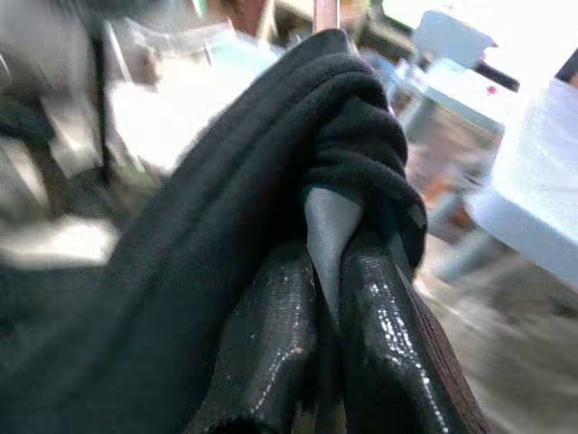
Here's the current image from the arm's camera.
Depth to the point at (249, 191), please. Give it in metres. 0.081 m
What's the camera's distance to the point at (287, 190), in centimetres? 8.9 cm
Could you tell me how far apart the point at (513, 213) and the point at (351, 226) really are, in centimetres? 32.1 cm
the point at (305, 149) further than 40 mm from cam Yes
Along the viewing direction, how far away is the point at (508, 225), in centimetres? 34.3 cm
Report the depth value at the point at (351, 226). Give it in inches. 3.1 in
